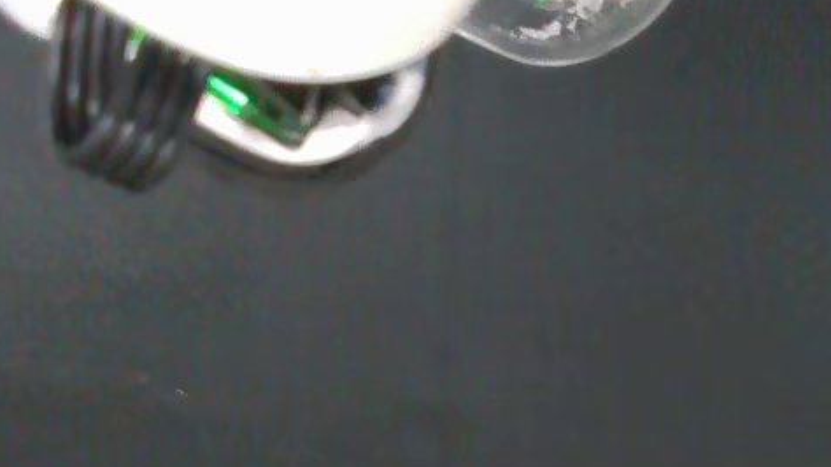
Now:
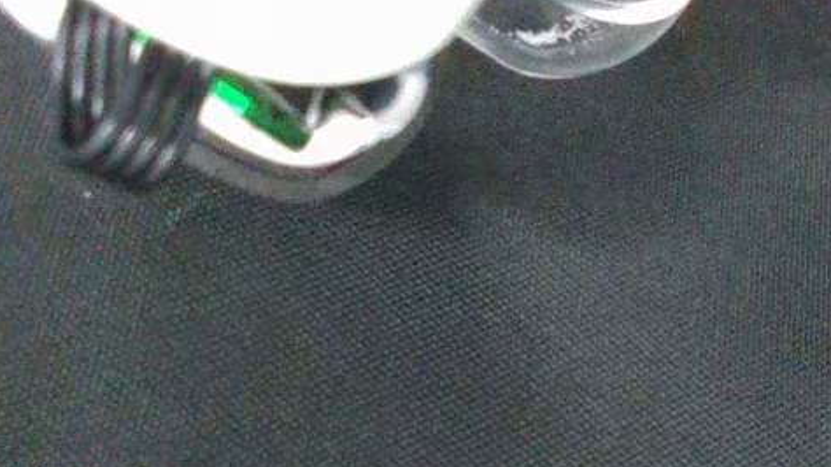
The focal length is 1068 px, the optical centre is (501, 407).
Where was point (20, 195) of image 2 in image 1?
[92, 270]
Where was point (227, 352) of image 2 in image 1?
[157, 313]
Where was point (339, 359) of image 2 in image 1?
[191, 315]
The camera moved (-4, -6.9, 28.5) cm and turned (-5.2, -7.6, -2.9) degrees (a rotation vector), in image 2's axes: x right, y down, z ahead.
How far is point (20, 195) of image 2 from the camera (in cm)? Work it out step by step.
In image 1: (92, 270)
Lens distortion: small
Without the rotation = (92, 270) rotated by (5.2, 7.6, 2.9) degrees = (252, 161)
Disparity in x = 252 - 20 = 232 px
Pixels from centre = 252 - 501 = -249 px
Depth = (focal length · move right - pixels from centre · move ahead) / disparity = (1068 · (-4) - (-249) · 28.5) / 232 = (-4272 - (-7096.5)) / 232 = 2824.5 / 232 = 12.2 cm
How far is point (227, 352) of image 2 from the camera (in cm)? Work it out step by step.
In image 1: (157, 313)
Lens distortion: small
Without the rotation = (157, 313) rotated by (5.2, 7.6, 2.9) degrees = (312, 205)
Disparity in y = 205 - 352 = -147 px
Pixels from centre = 205 - 407 = -202 px
Depth = (focal length · move down - pixels from centre · move ahead) / disparity = (1068 · (-6.9) - (-202) · 28.5) / (-147) = (-7369.2 - (-5757)) / (-147) = -1612.2 / (-147) = 11.0 cm
